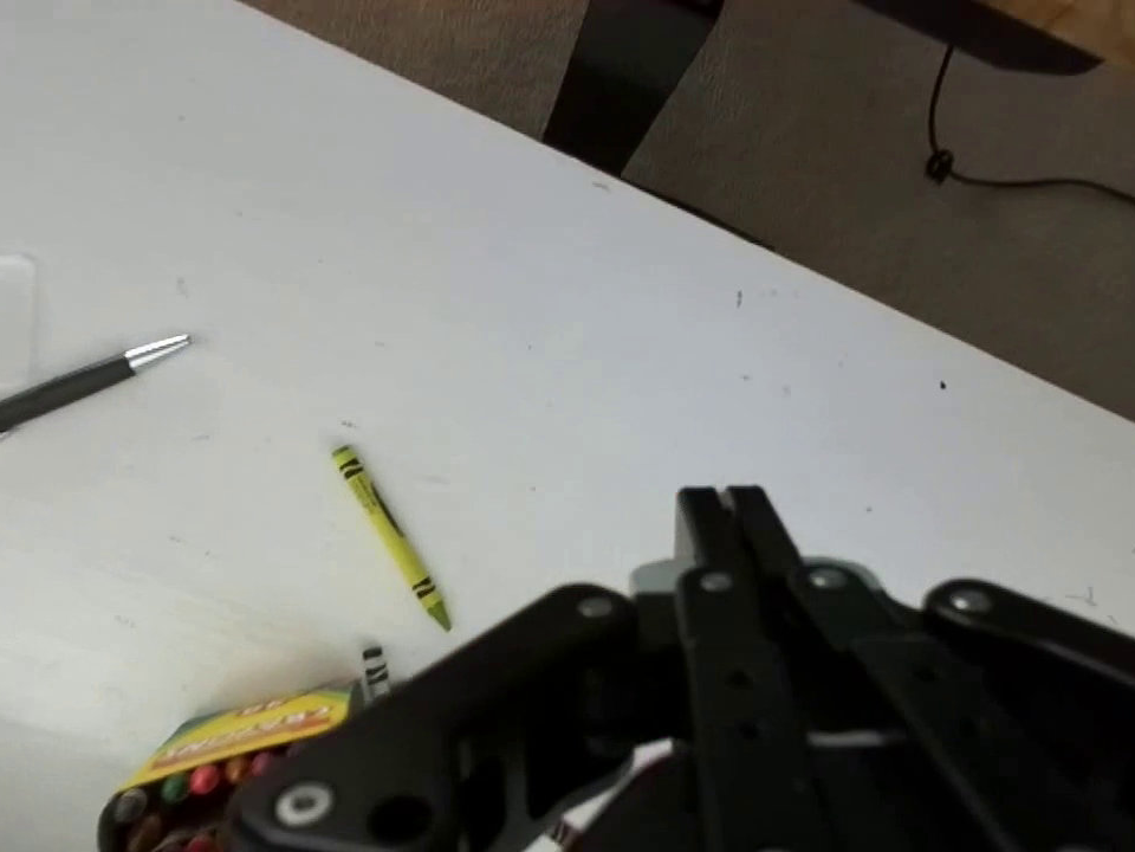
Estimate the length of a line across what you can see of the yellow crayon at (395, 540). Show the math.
Physical size ~ 9.2 cm
Endpoints: (339, 447), (449, 629)
Size in the image = sqrt((449 - 339)**2 + (629 - 447)**2) = 213 px
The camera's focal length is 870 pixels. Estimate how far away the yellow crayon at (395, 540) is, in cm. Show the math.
Depth = focal length * physical size / size in the image = 870 * 9.2 / 213 = 37.6 cm
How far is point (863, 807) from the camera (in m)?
0.086
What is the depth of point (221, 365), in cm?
37.4
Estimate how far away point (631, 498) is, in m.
0.401
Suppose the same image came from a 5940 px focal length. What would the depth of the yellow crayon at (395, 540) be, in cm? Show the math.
Depth = focal length * physical size / size in the image = 5940 * 9.2 / 213 = 256.6 cm
